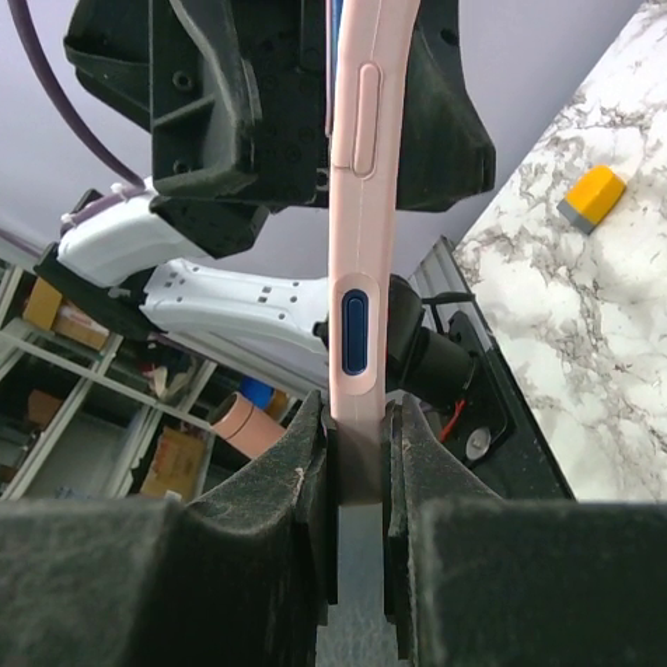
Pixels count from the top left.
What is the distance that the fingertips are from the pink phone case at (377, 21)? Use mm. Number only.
93
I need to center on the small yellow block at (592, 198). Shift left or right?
right
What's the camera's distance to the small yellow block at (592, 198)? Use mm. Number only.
457
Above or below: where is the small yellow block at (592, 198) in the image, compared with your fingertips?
above
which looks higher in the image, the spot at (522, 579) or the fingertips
the fingertips
